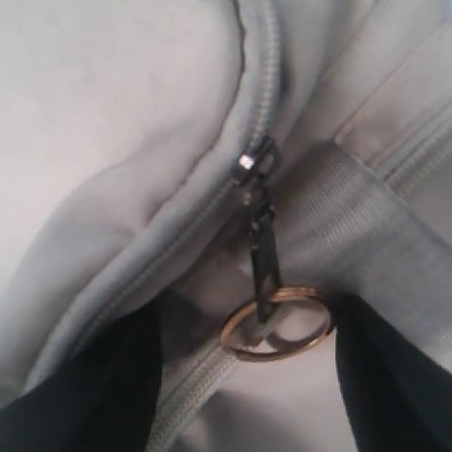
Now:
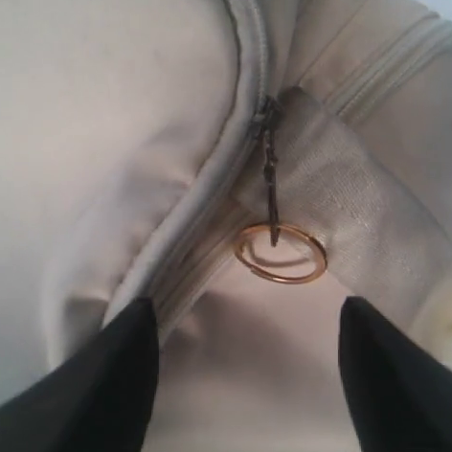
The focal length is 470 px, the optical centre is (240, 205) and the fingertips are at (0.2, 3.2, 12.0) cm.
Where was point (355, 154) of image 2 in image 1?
[408, 232]
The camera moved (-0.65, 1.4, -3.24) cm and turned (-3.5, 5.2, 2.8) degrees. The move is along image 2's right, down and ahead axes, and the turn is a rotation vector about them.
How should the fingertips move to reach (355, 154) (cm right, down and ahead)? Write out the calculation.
Same point in image 1: (408, 232)
Lens distortion: small
With the camera's turn undone = (408, 232) rotated by (3.5, -5.2, -2.8) degrees = (362, 196)
Shift in y = 196 - 154 = 42 px
Pixels from centre = 196 - 205 = -9 px
Depth = (focal length * move down - pixels from centre * move ahead) / shift = (470 * 1.4 - (-9) * (-3.24)) / 42 = (658 - 29.16) / 42 = 628.84 / 42 = 15.0 cm
Right of the camera = (x - centre x) * depth / focal length = (355 - 240) * 15.0 / 470 = 3.7 cm
Down from the camera = (y - centre y) * depth / focal length = (154 - 205) * 15.0 / 470 = -1.6 cm
From the fingertips = (right, down, depth) - fingertips = (3.7, -1.6, 15.0) - (0.2, 3.2, 12.0) = (3.5, -4.8, 3.0) cm
If I closed now, would that point be between the fingertips? no
